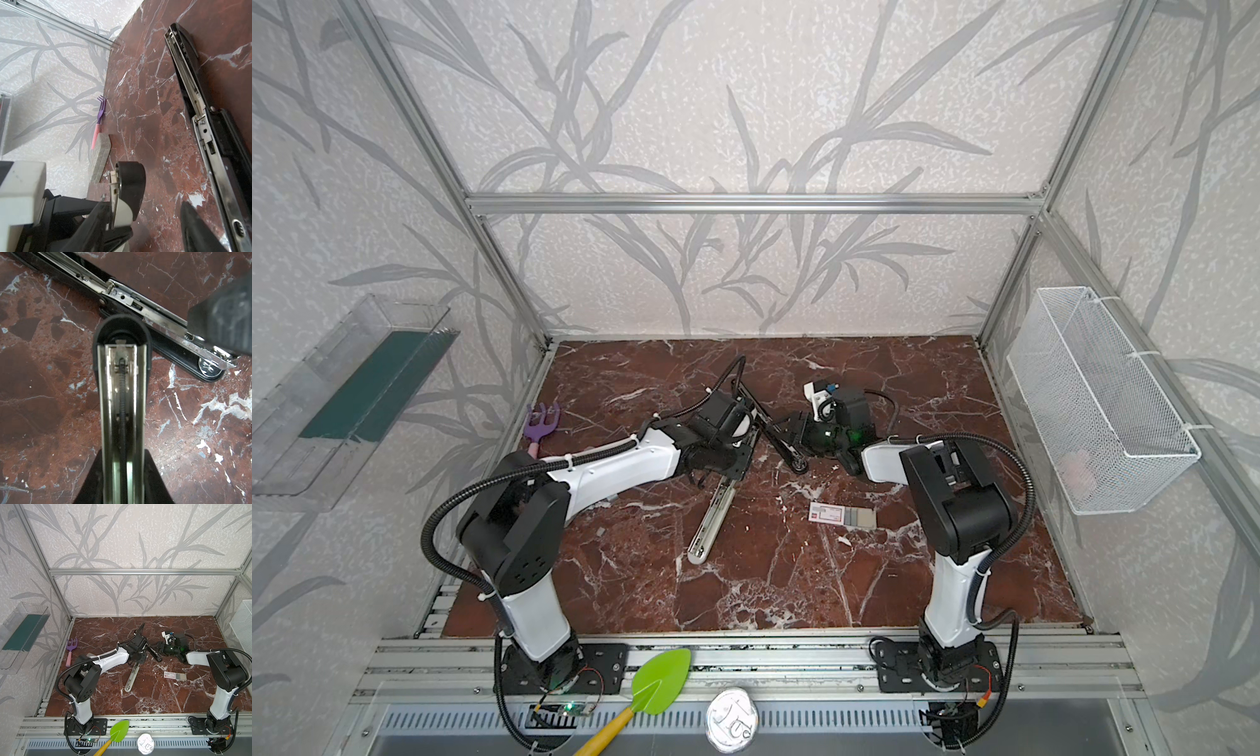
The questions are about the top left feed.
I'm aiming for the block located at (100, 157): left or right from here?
left

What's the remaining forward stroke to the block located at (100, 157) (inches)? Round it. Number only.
12

